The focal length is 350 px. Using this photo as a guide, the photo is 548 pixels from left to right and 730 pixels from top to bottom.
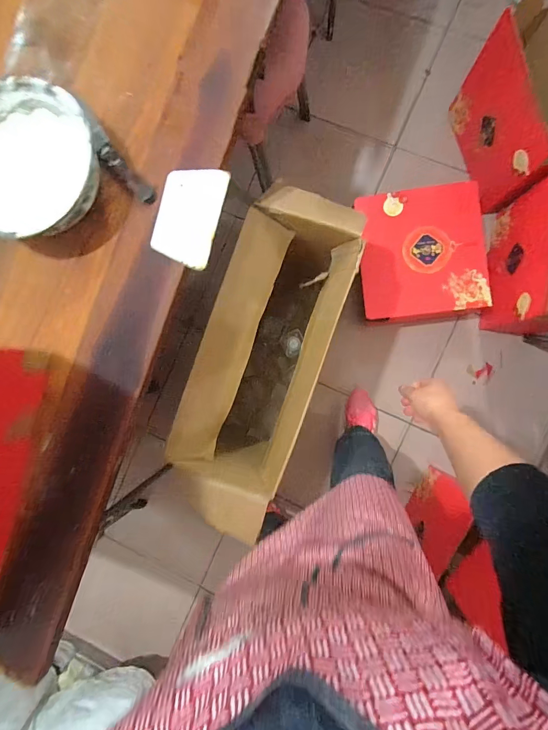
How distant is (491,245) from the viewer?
1104 millimetres

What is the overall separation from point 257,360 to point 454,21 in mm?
1227

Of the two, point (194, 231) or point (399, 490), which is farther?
point (399, 490)

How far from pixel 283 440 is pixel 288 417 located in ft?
0.17

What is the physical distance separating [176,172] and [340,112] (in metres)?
0.97

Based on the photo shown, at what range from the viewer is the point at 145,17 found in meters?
0.58

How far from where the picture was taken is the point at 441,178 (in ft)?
4.05

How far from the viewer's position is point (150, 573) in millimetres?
1371

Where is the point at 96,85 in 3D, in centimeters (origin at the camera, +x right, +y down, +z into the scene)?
(-29.1, -45.8, 57.6)

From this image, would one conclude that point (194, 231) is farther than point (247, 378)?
No

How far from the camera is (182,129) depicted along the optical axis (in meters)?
0.56

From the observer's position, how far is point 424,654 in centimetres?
36.9

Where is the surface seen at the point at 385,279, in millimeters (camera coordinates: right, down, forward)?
(321, -246, 1017)

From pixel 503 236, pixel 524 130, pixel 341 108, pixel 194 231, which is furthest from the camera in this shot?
pixel 341 108

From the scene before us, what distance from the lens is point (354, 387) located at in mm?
1163

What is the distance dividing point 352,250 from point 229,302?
0.879 ft

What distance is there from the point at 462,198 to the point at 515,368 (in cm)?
55.2

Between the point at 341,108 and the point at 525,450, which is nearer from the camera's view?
the point at 525,450

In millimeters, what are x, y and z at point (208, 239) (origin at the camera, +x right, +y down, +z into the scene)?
(-102, -196, 547)

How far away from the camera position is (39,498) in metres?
0.59

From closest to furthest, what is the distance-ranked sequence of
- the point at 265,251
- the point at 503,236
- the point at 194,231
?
the point at 194,231, the point at 265,251, the point at 503,236

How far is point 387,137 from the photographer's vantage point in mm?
1189

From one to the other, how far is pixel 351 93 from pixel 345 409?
107.6 cm
